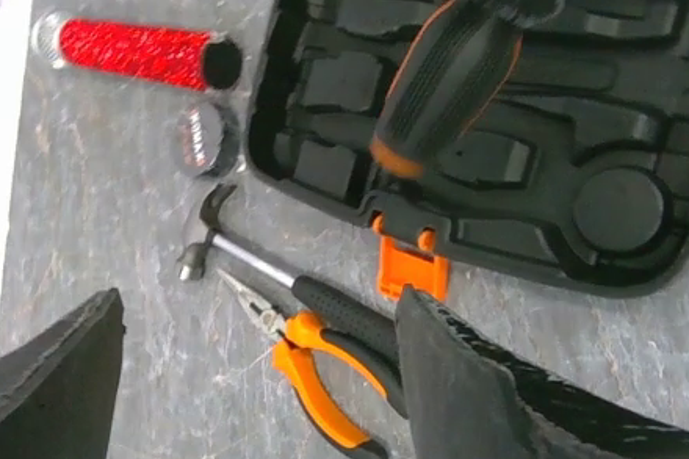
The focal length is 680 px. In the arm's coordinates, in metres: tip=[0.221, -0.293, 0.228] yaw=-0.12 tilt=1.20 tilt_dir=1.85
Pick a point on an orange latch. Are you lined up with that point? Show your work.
Orange latch: at (414, 267)
Where the gripper would land if it went straight down: (602, 314)
Error right in the image ≈ -0.090 m
Error up in the image ≈ 0.026 m
Image right, in the arm's axes = (cos(yaw), sin(yaw)) = (cos(-0.12), sin(-0.12)) = (0.993, -0.120)
Image up, in the arm's axes = (-sin(yaw), cos(yaw)) = (0.120, 0.993)
Move = error right × image right + error up × image up = -0.090 × (0.993, -0.120) + 0.026 × (0.120, 0.993) = (-0.086, 0.037) m
New position = tip + move = (0.221, -0.293) + (-0.086, 0.037) = (0.135, -0.256) m
Length of the move = √((-0.086)² + 0.037²) = 0.094 m
Lined up (within 0.02 m)? 0.094 ≥ 0.02, so no
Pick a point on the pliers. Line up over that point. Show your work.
Pliers: at (303, 337)
Where the gripper would land if it went straight down: (602, 314)
Error right in the image ≈ -0.156 m
Error up in the image ≈ -0.011 m
Image right, in the arm's axes = (cos(yaw), sin(yaw)) = (cos(-0.12), sin(-0.12)) = (0.993, -0.120)
Image up, in the arm's axes = (-sin(yaw), cos(yaw)) = (0.120, 0.993)
Move = error right × image right + error up × image up = -0.156 × (0.993, -0.120) + (-0.011) × (0.120, 0.993) = (-0.156, 0.008) m
New position = tip + move = (0.221, -0.293) + (-0.156, 0.008) = (0.065, -0.285) m
Length of the move = √((-0.156)² + 0.008²) = 0.156 m
Lined up before the move (within 0.02 m)? 0.156 ≥ 0.02, so no
